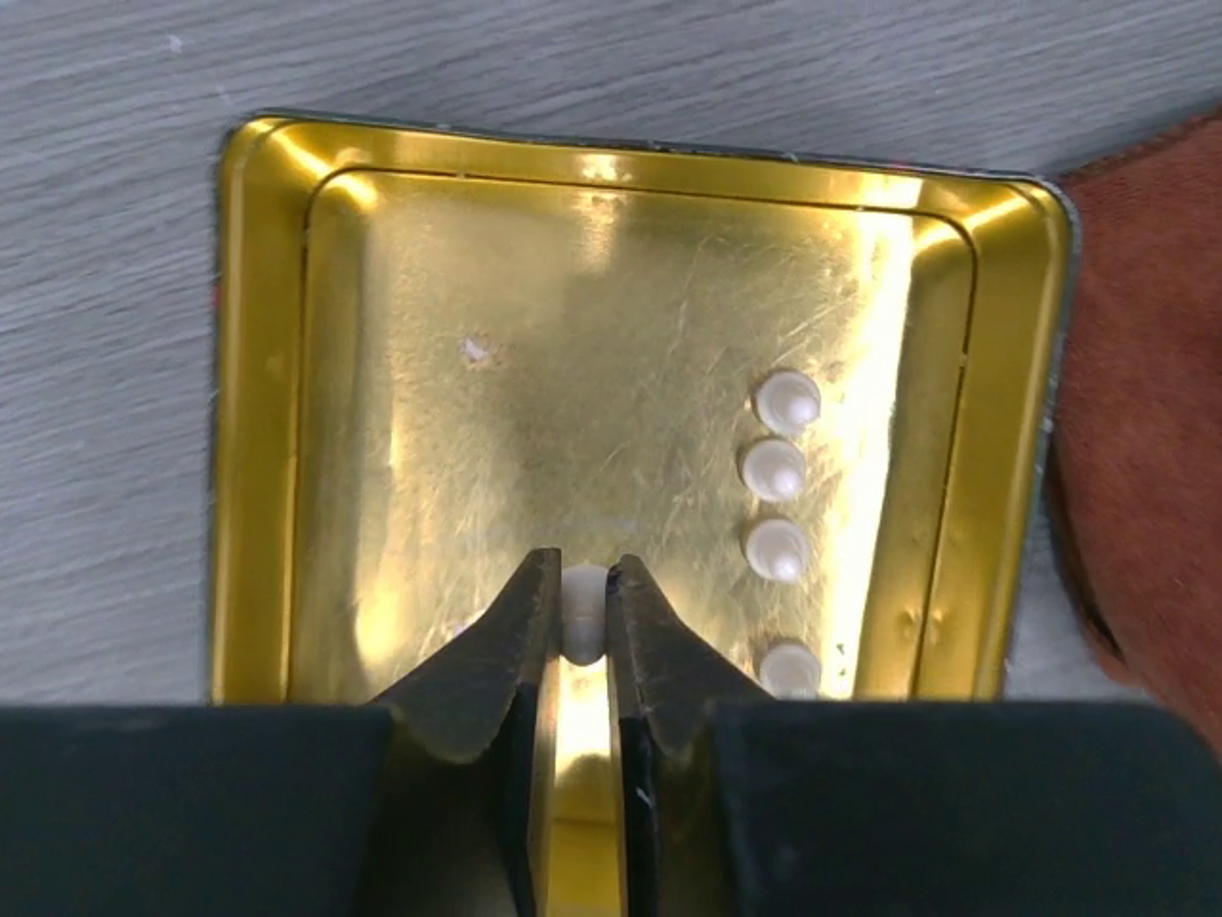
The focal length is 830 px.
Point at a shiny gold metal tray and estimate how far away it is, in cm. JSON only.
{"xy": [514, 306], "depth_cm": 21.3}
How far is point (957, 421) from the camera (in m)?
0.210
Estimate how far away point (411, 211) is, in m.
0.211
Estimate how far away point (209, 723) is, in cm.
3.4
